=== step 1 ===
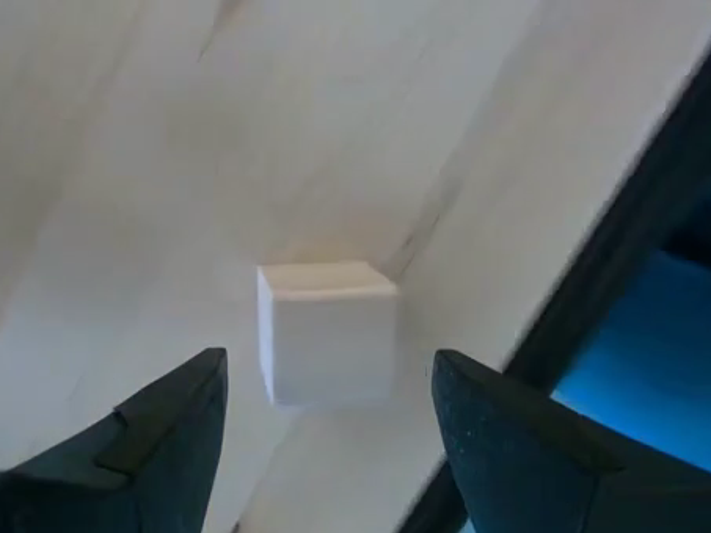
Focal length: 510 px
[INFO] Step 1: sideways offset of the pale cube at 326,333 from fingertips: left 2 millimeters
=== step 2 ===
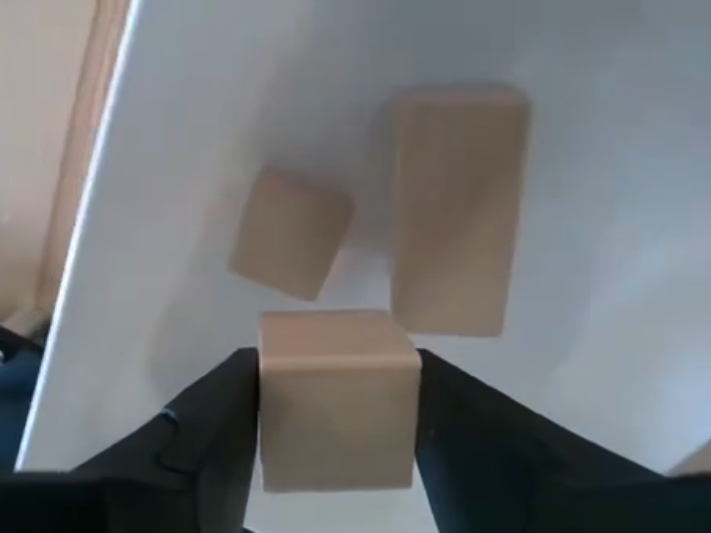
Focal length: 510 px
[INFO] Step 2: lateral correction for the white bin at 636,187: right
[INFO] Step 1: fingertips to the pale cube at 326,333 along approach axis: 9 millimeters
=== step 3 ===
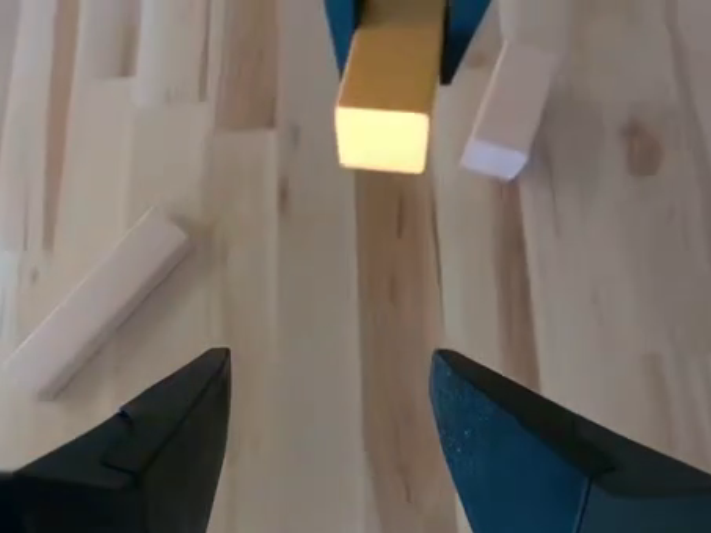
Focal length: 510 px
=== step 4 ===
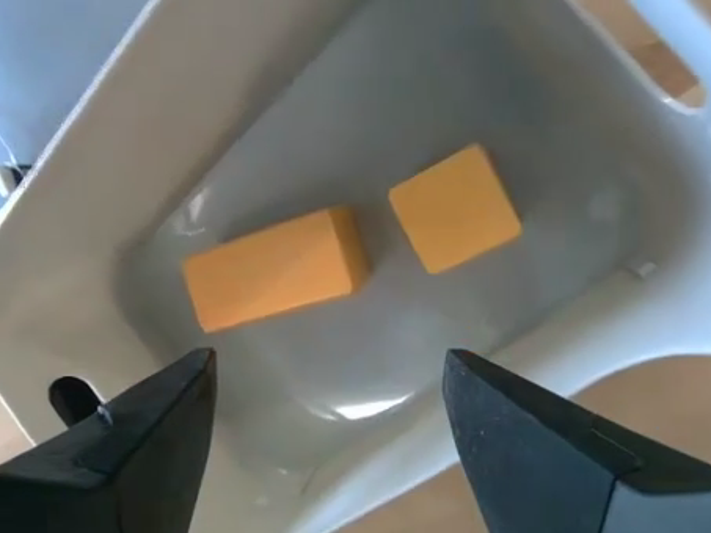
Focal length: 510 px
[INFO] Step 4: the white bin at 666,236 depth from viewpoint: 151 millimeters
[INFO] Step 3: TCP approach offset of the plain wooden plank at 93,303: 160 millimeters
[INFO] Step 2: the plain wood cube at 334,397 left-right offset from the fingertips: left 2 millimeters
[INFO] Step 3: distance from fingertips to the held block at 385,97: 91 millimeters
